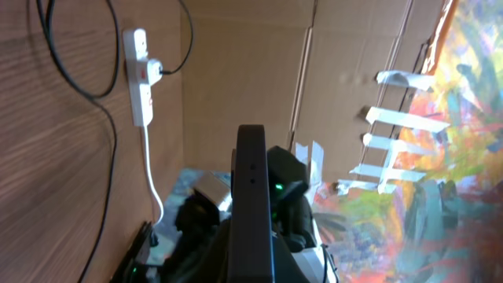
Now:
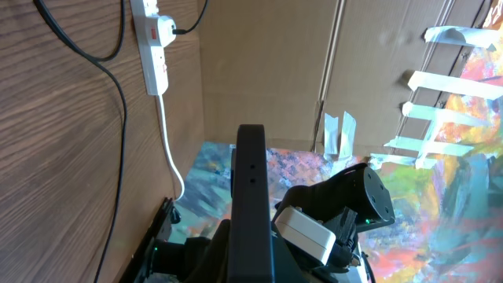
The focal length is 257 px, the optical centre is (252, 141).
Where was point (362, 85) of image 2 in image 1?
[327, 118]
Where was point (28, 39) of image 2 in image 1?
[44, 83]
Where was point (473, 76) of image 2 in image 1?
[418, 112]
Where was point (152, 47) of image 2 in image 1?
[141, 85]
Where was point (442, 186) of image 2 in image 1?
[403, 210]
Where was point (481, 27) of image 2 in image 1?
[420, 73]
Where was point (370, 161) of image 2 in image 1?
[338, 187]
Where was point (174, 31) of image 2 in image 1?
[160, 72]
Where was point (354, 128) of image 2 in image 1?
[322, 156]
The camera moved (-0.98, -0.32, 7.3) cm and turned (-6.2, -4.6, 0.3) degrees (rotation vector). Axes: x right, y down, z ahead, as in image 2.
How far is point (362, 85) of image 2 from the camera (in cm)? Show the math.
Match in image 1: (327, 118)
Lens distortion: small
Corrected for the turn = (327, 118) rotated by (6.2, 4.6, -0.3) degrees = (351, 88)
Shift in x = 351 − 362 = -11 px
Pixels from centre = 351 − 252 = 99 px
Depth = (focal length × move right − pixels from centre × move ahead) / shift = (257 × (-0.98) − 99 × 7.3) / (-11) = (-251.86 − 722.7) / (-11) = -974.56 / (-11) = 88.6 cm
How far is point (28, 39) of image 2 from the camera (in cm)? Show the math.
Match in image 1: (44, 83)
Lens distortion: small
Corrected for the turn = (44, 83) rotated by (6.2, 4.6, -0.3) degrees = (70, 58)
Shift in x = 70 − 28 = 42 px
Pixels from centre = 70 − 252 = -182 px
Depth = (focal length × move right − pixels from centre × move ahead) / shift = (257 × (-0.98) − (-182) × 7.3) / 42 = (-251.86 − (-1328.6)) / 42 = 1076.74 / 42 = 25.6 cm
